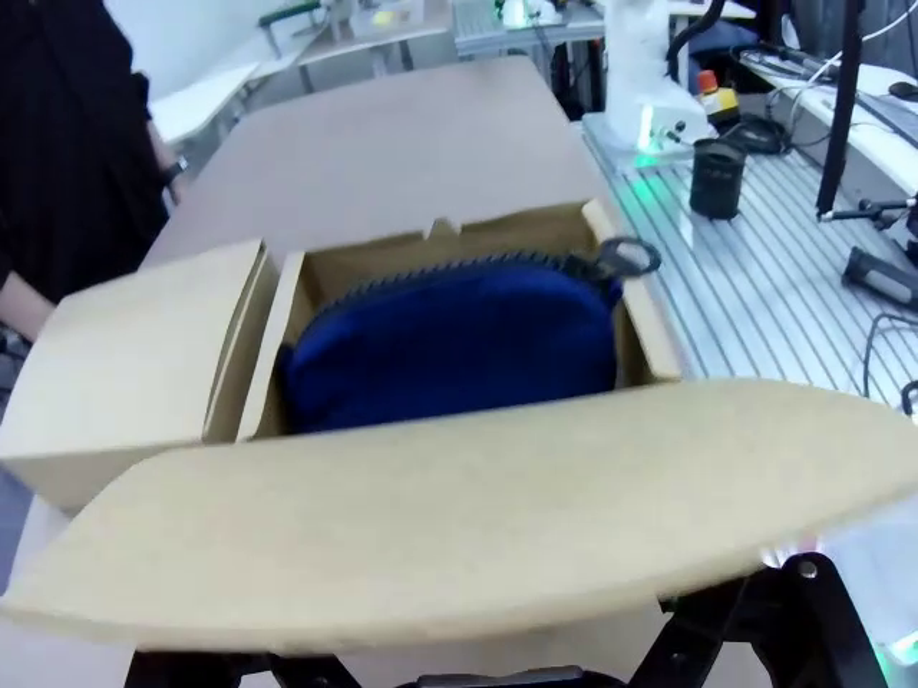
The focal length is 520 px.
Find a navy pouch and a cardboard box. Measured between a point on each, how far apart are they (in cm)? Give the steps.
Navy pouch: pixel (508, 328), depth ≈ 29.1 cm
Cardboard box: pixel (138, 369), depth ≈ 31.5 cm
Difference in the image plane ≈ 25.2 cm
Depth difference = 31.5 - 29.1 = 2.4 cm
Total distance = sqrt(difference in the image plane^2 + depth difference^2) = sqrt(25.2^2 + 2.4^2) = 25.3 cm
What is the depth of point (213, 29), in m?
2.52
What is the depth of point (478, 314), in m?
0.29
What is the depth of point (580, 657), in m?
0.24
